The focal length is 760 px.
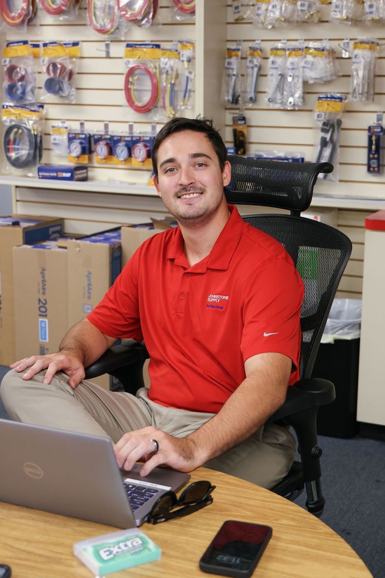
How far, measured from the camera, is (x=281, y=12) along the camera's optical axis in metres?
3.50

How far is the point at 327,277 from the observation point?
6.59 feet

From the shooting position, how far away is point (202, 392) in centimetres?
191

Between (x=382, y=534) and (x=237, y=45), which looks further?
(x=237, y=45)

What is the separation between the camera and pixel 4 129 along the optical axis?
4386 mm

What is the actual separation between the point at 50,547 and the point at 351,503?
1.86m

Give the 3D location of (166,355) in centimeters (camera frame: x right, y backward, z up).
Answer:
(-7, -197, -17)

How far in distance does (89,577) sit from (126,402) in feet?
2.79

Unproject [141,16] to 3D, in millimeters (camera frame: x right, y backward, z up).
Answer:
(-258, -3762, 1368)

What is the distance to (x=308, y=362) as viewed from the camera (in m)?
1.99

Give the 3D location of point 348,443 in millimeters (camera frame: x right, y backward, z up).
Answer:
(687, -3337, -682)

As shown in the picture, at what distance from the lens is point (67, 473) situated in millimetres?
1165

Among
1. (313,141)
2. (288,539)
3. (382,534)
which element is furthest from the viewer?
(313,141)

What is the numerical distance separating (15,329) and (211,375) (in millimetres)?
2496

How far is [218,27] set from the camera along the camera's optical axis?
3633 mm

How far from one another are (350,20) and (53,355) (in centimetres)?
236

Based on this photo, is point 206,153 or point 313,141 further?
point 313,141

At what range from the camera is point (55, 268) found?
392 cm

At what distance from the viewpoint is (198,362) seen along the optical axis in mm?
1917

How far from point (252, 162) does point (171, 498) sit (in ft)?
3.87

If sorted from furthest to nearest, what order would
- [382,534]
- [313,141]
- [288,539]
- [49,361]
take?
[313,141], [382,534], [49,361], [288,539]

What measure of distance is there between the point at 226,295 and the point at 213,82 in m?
2.05
